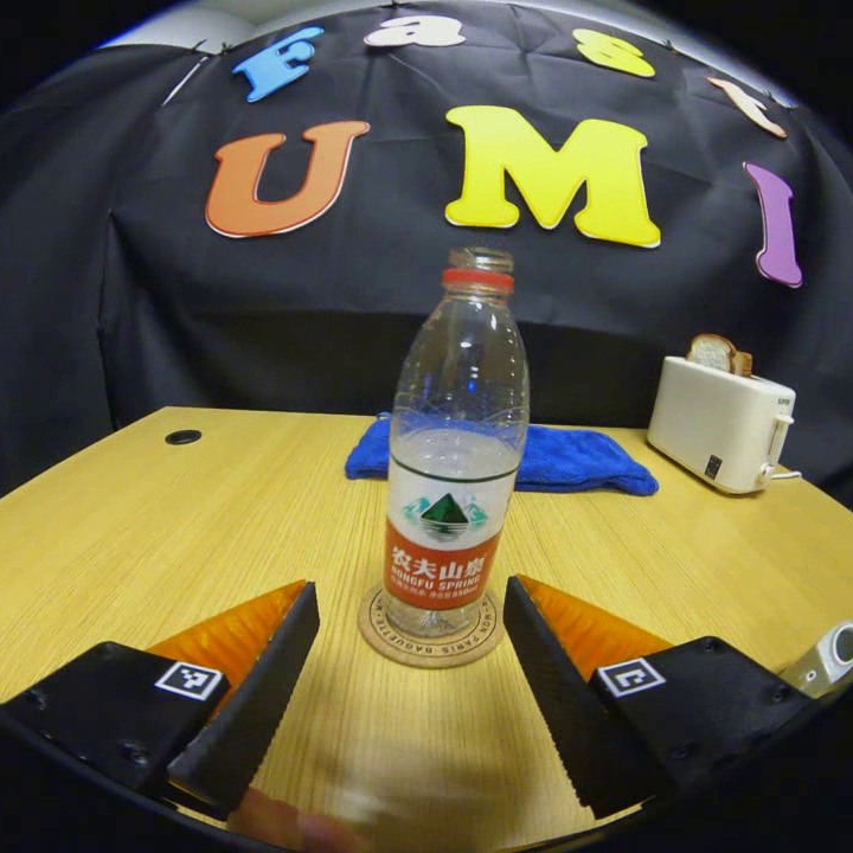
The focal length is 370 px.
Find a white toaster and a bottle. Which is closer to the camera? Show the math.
White toaster: at (722, 416), depth ≈ 32.3 cm
Bottle: at (459, 422), depth ≈ 13.2 cm
Compare the depths: 13.2 < 32.3
Closer to the camera: bottle
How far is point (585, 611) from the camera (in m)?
0.108
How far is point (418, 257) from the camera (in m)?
0.467
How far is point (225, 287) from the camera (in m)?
0.489
